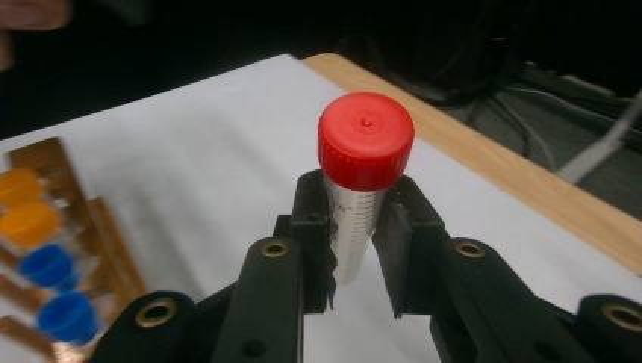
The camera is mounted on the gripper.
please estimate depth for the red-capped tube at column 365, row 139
Depth: 57 millimeters.
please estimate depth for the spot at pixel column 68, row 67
Depth: 660 millimeters.
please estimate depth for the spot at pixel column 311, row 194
Depth: 86 millimeters.
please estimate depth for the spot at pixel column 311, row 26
Depth: 1336 millimeters.
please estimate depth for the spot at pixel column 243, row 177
Depth: 350 millimeters.
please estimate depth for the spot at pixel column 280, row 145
Depth: 389 millimeters.
